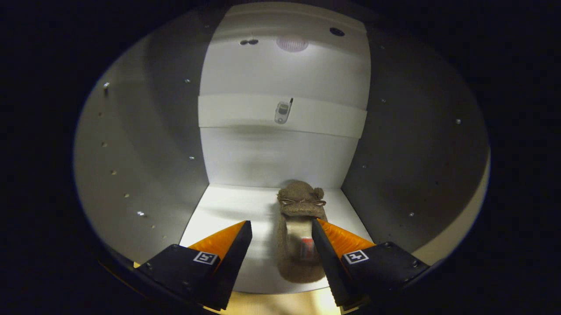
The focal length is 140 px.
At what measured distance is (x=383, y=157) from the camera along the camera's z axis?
0.214 metres

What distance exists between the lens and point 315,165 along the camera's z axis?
318mm

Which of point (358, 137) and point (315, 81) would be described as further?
point (358, 137)

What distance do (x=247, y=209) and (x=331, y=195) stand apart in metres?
0.198

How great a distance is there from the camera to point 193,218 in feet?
0.692

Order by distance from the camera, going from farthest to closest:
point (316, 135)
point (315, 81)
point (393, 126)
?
point (316, 135)
point (315, 81)
point (393, 126)

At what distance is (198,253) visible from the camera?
6.2 cm

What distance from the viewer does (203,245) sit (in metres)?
0.080

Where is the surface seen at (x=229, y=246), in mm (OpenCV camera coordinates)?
(-41, 73, 85)

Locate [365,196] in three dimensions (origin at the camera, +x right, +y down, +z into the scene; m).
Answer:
(0.168, 0.080, 0.257)

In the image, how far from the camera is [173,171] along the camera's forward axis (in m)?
0.170

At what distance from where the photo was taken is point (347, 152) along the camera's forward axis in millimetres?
306

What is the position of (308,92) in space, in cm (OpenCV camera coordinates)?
(4.6, -15.1, 23.4)

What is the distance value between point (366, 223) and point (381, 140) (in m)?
0.190

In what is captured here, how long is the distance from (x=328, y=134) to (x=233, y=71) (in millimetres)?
237

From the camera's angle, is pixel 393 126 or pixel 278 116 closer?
pixel 393 126

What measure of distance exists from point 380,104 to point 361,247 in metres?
0.272

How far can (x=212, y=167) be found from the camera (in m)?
0.302

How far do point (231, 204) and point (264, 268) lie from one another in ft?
0.538

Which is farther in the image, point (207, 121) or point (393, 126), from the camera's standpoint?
point (207, 121)

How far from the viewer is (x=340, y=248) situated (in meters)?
0.083

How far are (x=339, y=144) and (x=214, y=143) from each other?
0.872 feet

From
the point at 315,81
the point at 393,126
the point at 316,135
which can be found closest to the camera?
the point at 393,126
